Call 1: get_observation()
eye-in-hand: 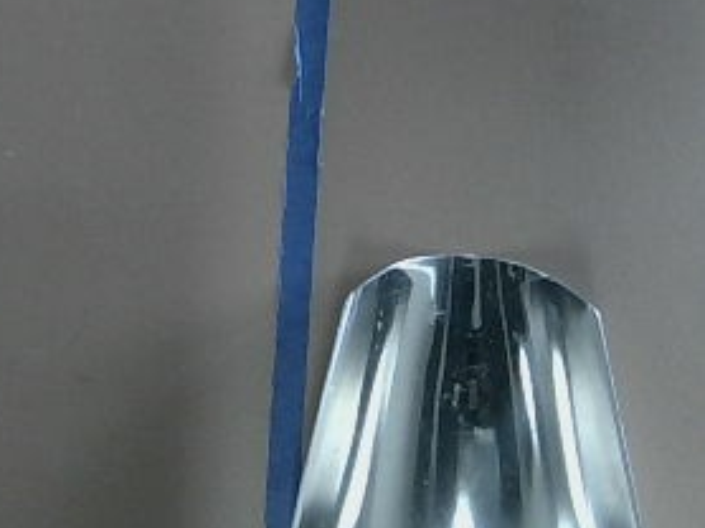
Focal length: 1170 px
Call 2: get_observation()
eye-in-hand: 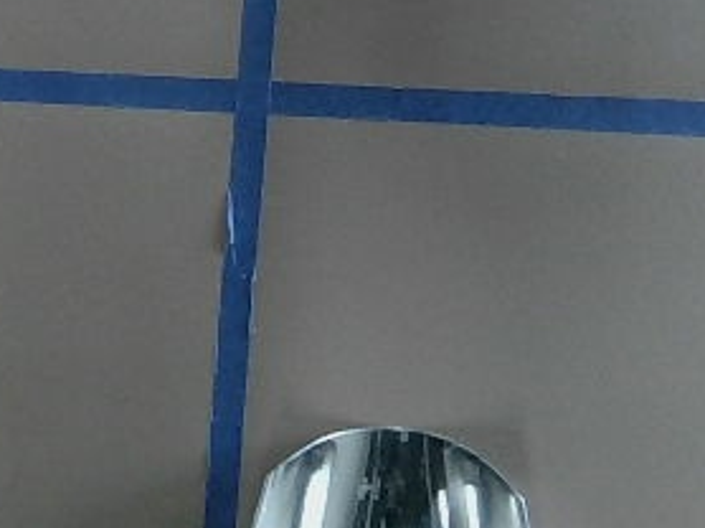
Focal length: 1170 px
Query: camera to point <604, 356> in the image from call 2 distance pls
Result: 13.4 inches
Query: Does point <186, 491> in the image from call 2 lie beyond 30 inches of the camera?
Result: no
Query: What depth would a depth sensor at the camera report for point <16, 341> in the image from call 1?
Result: 13.8 inches
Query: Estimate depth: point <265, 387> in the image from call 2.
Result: 13.5 inches
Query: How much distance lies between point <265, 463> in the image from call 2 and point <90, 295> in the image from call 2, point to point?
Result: 2.8 inches
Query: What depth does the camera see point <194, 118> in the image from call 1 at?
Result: 13.7 inches
